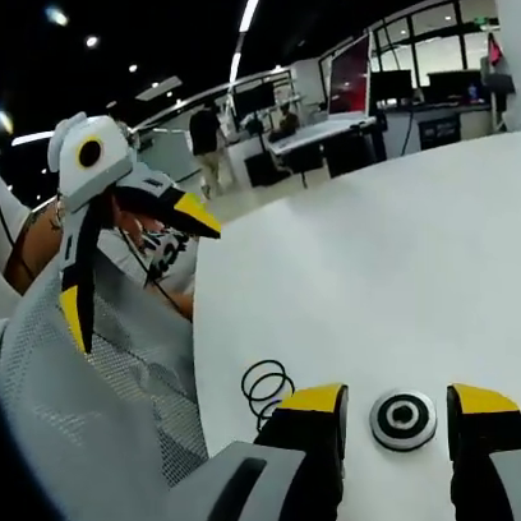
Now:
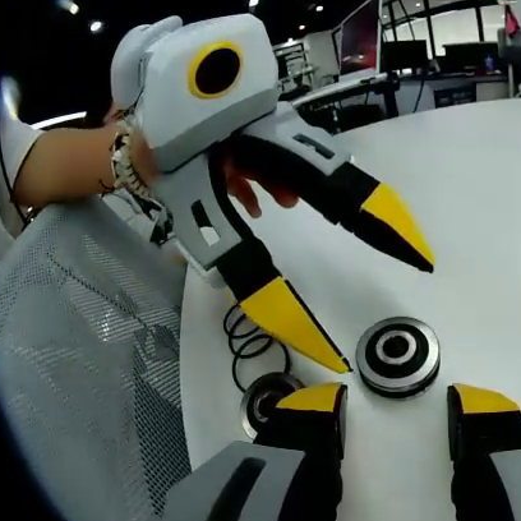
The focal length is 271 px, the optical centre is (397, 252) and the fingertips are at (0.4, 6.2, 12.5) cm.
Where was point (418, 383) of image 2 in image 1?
[421, 441]
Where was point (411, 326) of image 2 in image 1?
[415, 397]
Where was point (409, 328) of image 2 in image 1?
[413, 399]
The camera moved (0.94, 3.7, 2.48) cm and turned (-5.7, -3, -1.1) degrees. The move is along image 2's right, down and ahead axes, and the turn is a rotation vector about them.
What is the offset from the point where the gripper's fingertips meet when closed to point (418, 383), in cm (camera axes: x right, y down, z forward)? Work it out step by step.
Same point in image 1: (421, 441)
Lens distortion: too large to triangulate
Depth by eye ≈ 11.5 cm
Right of the camera ≈ 1.0 cm
Down from the camera ≈ 6.1 cm
From the fingertips = (right, down, depth) - fingertips = (1.0, 6.1, 11.5) - (0.4, 6.2, 12.5) = (0.6, -0.1, -1.0) cm
Between the fingers? yes
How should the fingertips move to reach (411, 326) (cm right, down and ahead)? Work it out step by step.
Same point in image 1: (415, 397)
Lens distortion: too large to triangulate
Depth by eye ≈ 13.5 cm
Right of the camera = (x - centre x) · depth / focal length = (411 - 397) · 13.5 / 271 = 0.7 cm
Down from the camera = (y - centre y) · depth / focal length = (326 - 252) · 13.5 / 271 = 3.7 cm
From the fingertips = (right, down, depth) - fingertips = (0.7, 3.7, 13.5) - (0.4, 6.2, 12.5) = (0.3, -2.5, 1.0) cm
Between the fingers? no
